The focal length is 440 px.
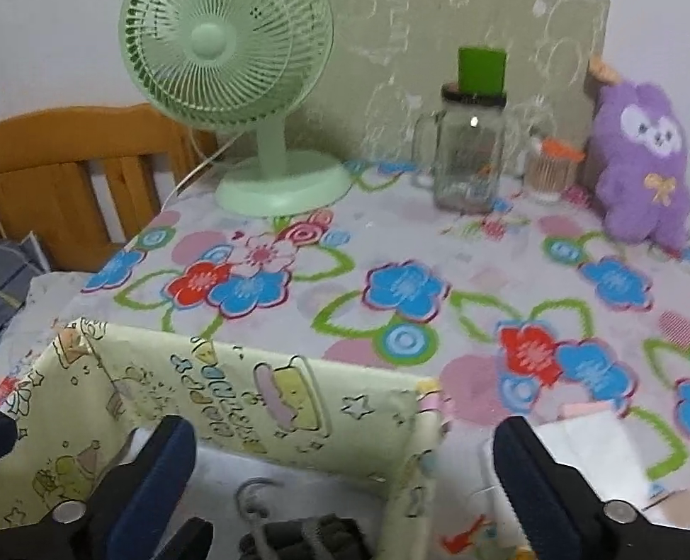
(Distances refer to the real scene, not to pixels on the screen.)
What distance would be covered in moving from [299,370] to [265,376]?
0.017 meters

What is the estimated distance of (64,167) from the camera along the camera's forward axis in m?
0.699

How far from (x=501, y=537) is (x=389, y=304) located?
0.678ft

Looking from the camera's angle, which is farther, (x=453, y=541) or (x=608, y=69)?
(x=608, y=69)

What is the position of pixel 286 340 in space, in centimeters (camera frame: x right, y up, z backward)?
(-4.4, -4.6, -32.8)

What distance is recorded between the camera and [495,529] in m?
0.201

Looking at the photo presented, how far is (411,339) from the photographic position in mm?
325

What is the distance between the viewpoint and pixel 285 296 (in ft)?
1.218

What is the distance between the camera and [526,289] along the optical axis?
0.367 meters

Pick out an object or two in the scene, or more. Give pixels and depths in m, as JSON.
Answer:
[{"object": "purple plush toy", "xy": [645, 161], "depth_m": 0.403}, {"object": "pale yellow cartoon-print box", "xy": [276, 387], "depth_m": 0.187}]

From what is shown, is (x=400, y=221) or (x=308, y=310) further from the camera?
(x=400, y=221)

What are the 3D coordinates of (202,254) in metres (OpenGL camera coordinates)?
(-0.145, 0.027, -0.432)

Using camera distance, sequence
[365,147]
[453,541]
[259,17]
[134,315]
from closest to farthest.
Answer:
[453,541] → [259,17] → [134,315] → [365,147]

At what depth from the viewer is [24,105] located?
65.5 centimetres

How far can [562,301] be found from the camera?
35.4cm

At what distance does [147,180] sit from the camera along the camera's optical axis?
2.270 feet

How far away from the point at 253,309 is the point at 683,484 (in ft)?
1.177

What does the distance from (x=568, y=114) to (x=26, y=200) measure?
1.036 metres
